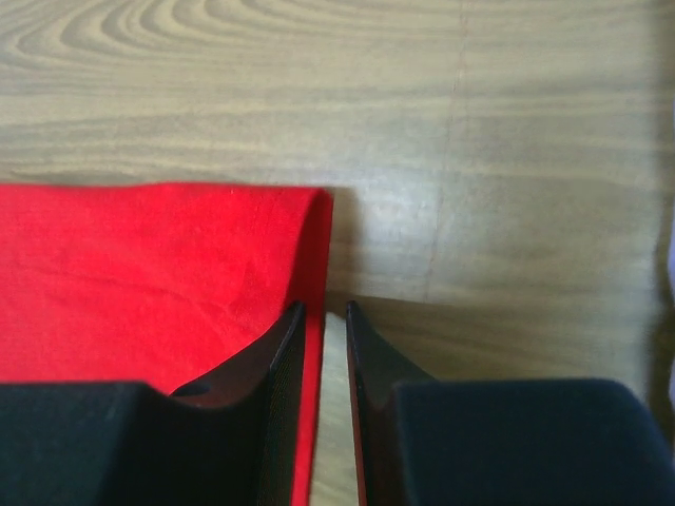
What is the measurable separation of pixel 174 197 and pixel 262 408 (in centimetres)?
13.4

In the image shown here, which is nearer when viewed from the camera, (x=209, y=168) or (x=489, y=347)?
(x=489, y=347)

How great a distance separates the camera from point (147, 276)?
20.4 cm

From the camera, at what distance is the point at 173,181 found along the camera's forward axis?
189mm

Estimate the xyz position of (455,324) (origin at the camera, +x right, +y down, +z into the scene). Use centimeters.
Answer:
(3.8, 2.3, 13.5)

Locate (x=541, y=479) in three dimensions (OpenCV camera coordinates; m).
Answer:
(0.014, 0.016, 0.029)

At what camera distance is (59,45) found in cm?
22.0

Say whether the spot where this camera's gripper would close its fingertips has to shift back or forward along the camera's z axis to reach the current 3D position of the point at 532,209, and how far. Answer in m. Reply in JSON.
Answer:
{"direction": "back", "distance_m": 0.028}

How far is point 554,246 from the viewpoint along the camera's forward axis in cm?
11.9

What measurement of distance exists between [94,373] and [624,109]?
0.907 feet

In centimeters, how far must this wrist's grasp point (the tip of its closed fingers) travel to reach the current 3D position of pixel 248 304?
4.1

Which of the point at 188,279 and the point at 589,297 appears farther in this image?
the point at 188,279

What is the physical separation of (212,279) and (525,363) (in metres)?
0.13

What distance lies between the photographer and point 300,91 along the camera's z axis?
0.501ft

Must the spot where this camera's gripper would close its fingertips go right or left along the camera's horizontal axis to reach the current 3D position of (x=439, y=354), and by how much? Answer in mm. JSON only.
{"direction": "right", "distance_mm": 39}

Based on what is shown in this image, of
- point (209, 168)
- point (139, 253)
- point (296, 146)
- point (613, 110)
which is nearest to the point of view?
point (613, 110)

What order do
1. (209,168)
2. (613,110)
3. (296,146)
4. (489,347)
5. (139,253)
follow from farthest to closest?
(139,253) > (209,168) > (296,146) > (489,347) > (613,110)

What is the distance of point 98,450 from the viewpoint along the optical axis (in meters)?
0.03

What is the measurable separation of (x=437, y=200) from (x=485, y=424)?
109mm

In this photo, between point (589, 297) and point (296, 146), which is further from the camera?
point (296, 146)

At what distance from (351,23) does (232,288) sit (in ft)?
0.37

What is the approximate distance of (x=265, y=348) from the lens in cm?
10.0

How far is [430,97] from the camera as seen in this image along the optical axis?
0.429ft

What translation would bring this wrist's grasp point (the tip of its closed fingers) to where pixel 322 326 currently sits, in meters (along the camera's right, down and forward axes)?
(-0.001, 0.008, 0.010)

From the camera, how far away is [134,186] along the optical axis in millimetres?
201

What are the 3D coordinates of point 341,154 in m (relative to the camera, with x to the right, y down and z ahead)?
(0.000, -0.036, 0.148)
